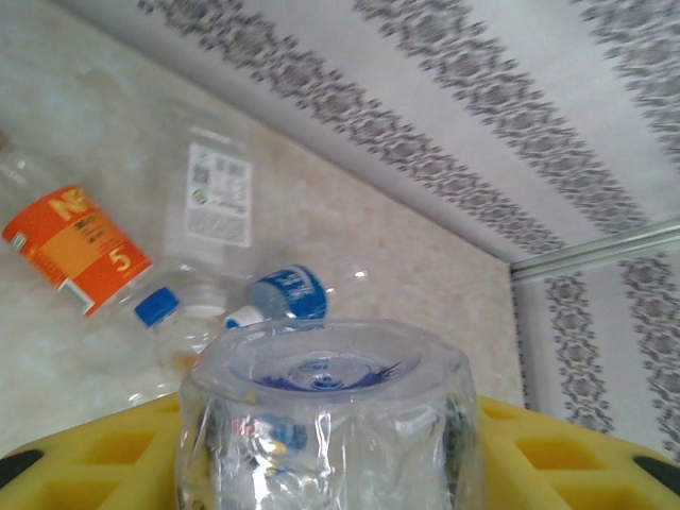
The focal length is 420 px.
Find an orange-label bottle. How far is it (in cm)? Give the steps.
Location: (69, 239)
Edge pixels: (33, 204), (118, 289)
Size in the image = √((118 − 33)² + (289 − 204)²) = 120 px
Real size ≈ 7.5 cm
Depth = focal length × real size / size in the image = 420 × 7.5 / 120 = 26.2 cm
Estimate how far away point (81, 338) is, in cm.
31.0
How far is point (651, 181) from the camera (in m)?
0.59
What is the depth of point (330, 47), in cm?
41.2
